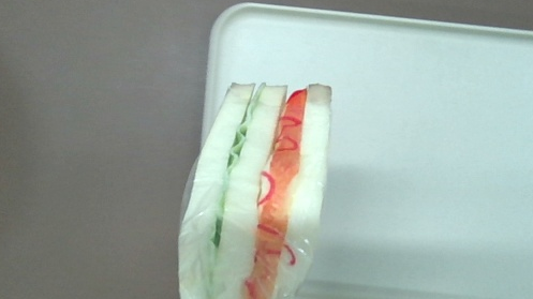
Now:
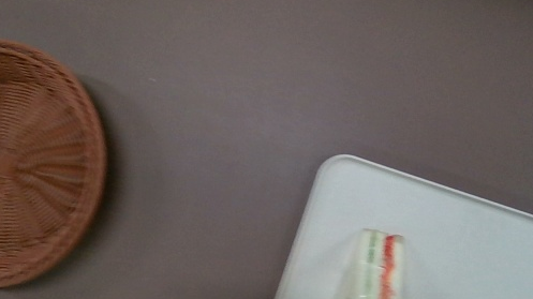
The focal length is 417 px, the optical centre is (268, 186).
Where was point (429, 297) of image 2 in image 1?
[391, 168]
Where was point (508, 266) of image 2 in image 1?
[484, 105]
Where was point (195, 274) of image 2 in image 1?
[91, 209]
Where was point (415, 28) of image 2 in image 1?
out of view
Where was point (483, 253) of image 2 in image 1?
[448, 96]
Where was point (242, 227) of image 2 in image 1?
[134, 134]
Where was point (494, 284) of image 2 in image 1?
[470, 132]
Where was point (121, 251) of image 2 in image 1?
out of view
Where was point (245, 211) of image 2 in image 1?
[132, 113]
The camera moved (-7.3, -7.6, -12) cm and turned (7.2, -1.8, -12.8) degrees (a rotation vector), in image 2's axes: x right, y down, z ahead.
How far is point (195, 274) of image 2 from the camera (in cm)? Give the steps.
Same point in image 1: (91, 209)
Lens distortion: small
Without the rotation = (91, 209) rotated by (-7.2, 1.8, 12.8) degrees = (98, 223)
Shift in x = 98 - 195 = -97 px
Pixels from centre = 98 - 268 = -170 px
Depth = (focal length · move right - pixels from centre · move ahead) / shift = (417 · (-7.3) - (-170) · (-12)) / (-97) = (-3044.1 - 2040) / (-97) = -5084.1 / (-97) = 52.4 cm
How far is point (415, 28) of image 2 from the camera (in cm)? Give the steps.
Same point in image 1: out of view, so can't triangulate
Depth by eye ≈ 51.0 cm
